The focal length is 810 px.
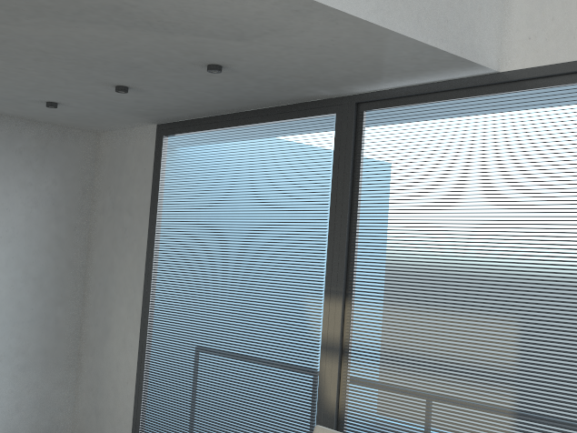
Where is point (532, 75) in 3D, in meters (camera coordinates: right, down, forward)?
(1.17, -0.68, 3.94)

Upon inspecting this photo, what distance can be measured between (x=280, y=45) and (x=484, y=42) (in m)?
1.01

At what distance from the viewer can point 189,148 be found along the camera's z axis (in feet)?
19.4

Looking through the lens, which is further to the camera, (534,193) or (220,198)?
(220,198)

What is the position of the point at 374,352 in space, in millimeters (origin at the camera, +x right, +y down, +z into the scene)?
(476, 752, 4507)

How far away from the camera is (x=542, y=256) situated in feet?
12.5

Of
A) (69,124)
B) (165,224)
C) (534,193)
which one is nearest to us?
(534,193)

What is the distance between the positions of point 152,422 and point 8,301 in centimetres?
154

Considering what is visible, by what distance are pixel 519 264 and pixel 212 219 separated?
2380 millimetres

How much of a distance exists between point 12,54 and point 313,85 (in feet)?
5.51

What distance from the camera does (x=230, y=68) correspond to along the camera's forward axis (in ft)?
14.2

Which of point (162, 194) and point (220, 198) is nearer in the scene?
point (220, 198)

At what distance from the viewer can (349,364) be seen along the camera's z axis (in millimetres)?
4631

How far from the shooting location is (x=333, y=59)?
4017mm

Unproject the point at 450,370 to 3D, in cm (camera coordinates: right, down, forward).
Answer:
(81, 77, 411)

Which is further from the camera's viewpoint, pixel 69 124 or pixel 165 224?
pixel 69 124

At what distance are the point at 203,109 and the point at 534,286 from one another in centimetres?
263

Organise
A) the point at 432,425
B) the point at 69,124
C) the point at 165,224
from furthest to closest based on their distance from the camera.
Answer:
the point at 69,124 > the point at 165,224 > the point at 432,425

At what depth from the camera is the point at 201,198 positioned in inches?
225

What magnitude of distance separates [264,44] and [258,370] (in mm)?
2220

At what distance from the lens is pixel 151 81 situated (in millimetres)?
4747

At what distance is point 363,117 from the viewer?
15.5 ft

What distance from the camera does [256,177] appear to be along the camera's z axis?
5310mm
